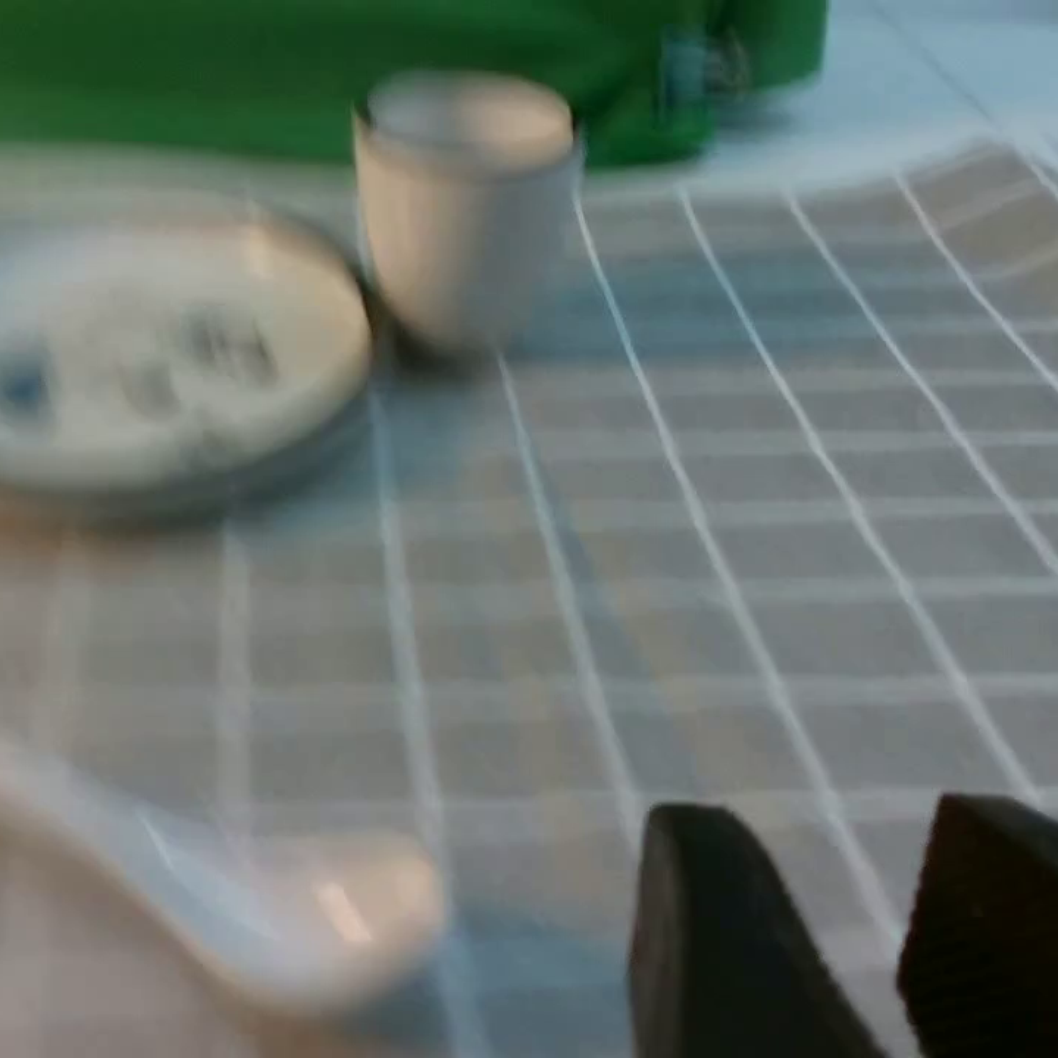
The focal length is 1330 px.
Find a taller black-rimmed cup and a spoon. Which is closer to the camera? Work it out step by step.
Taller black-rimmed cup: at (468, 137), depth ≈ 48.2 cm
Spoon: at (303, 916), depth ≈ 30.4 cm
Depths: 30.4 < 48.2
Closer: spoon
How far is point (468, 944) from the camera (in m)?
0.30
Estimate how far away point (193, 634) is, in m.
0.38
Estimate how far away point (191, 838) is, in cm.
32.4
